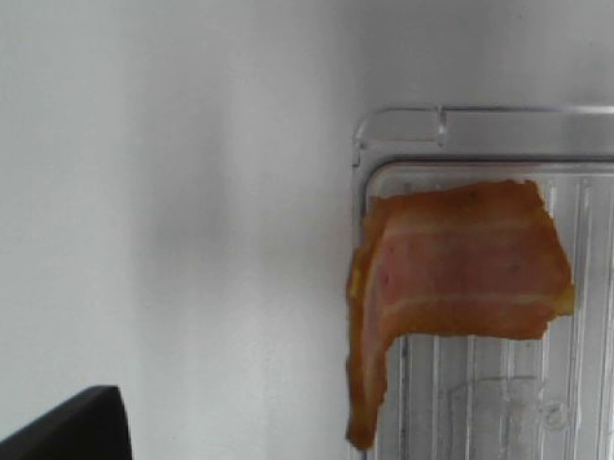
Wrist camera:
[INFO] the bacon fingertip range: 8.5 centimetres
